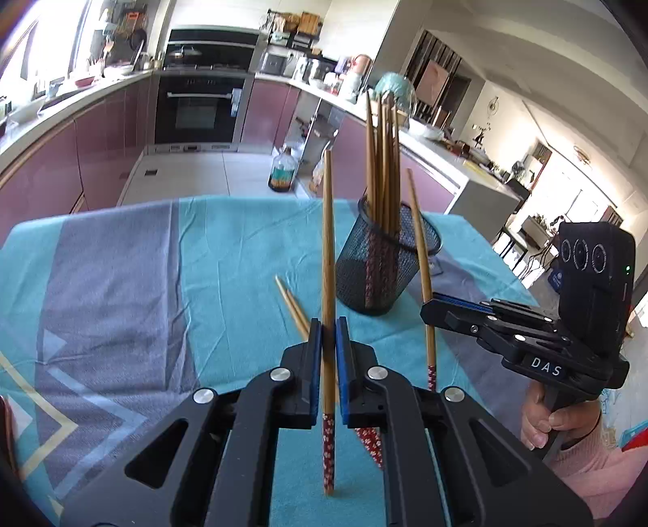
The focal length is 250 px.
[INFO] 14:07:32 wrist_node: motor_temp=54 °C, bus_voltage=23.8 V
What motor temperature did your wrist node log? The logged motor temperature was 54 °C.
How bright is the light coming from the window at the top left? It is very bright, with the window area looking washed out.
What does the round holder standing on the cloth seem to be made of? Black metal mesh
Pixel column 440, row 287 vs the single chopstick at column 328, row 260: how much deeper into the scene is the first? 18.9 centimetres.
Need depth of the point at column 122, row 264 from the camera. 18.5 centimetres.
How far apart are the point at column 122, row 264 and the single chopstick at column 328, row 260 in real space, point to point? 20.8 centimetres.
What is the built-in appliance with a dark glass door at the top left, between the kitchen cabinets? An oven
